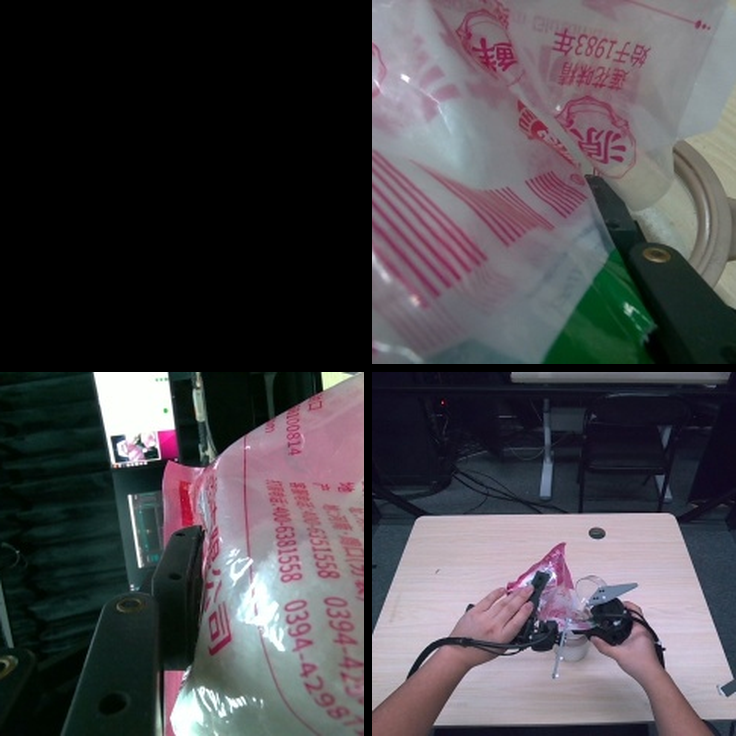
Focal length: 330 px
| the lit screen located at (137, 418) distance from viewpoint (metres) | 1.97 |
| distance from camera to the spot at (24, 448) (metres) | 2.57 |
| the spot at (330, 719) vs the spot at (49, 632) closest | spot at (330, 719) |
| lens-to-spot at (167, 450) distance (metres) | 2.00 |
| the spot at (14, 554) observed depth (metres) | 2.70 |
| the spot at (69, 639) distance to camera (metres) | 2.80 |
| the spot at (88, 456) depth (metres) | 2.54 |
